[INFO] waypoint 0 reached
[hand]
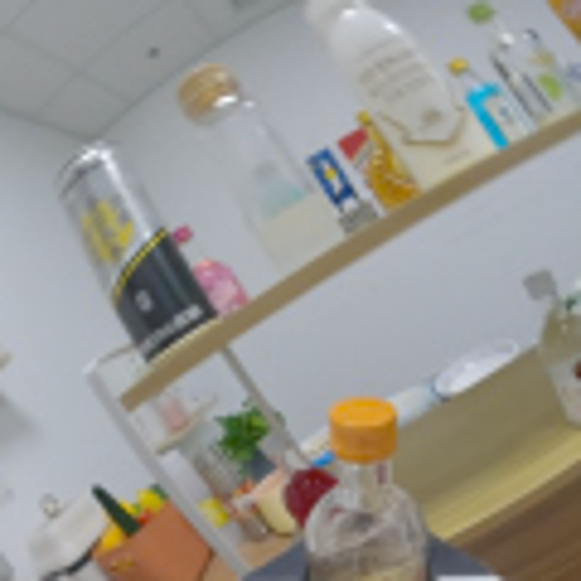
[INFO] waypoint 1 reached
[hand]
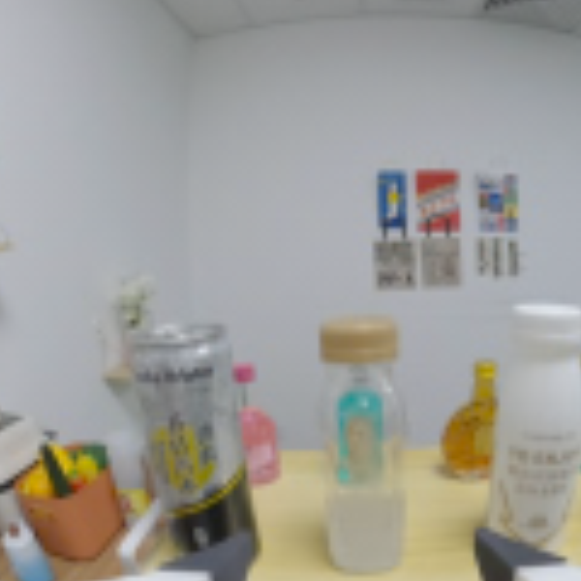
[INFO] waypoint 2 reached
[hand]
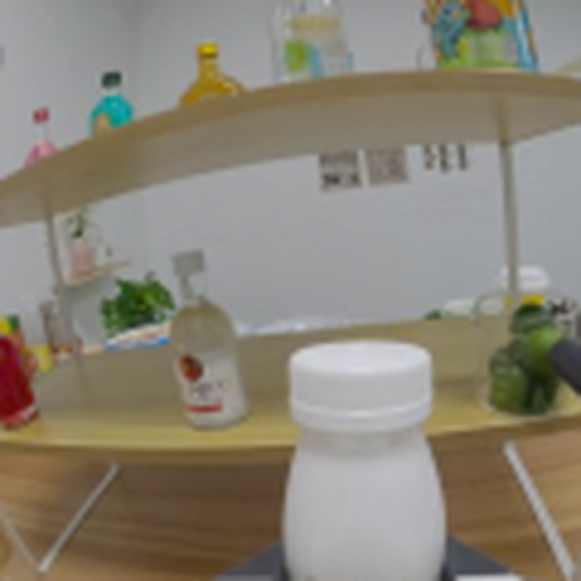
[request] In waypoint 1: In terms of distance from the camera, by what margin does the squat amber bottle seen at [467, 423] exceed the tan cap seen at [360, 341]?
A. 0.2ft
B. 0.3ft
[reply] B. 0.3ft
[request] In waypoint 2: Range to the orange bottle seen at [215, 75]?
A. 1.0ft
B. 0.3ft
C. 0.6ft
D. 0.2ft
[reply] A. 1.0ft
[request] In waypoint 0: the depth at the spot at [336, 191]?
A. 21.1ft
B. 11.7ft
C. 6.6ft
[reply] C. 6.6ft
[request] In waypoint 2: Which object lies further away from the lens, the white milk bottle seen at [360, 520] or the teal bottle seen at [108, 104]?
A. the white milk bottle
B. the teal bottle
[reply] B. the teal bottle
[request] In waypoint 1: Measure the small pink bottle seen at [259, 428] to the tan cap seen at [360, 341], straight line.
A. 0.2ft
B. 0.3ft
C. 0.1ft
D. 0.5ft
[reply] D. 0.5ft
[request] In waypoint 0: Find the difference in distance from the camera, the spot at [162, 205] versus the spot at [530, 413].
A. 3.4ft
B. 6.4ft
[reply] B. 6.4ft
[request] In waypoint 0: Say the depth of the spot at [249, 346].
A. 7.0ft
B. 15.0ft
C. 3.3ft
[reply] A. 7.0ft
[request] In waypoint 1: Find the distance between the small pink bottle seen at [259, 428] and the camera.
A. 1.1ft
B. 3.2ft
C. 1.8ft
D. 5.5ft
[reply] A. 1.1ft
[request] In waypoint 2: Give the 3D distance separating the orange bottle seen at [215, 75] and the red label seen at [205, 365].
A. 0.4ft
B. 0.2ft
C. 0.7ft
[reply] C. 0.7ft
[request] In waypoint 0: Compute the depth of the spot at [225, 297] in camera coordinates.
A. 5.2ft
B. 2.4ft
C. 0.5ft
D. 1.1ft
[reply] D. 1.1ft
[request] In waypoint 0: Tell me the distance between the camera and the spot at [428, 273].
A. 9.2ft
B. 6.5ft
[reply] B. 6.5ft
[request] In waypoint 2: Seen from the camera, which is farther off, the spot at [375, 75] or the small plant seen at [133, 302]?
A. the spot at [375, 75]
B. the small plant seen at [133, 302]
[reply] B. the small plant seen at [133, 302]
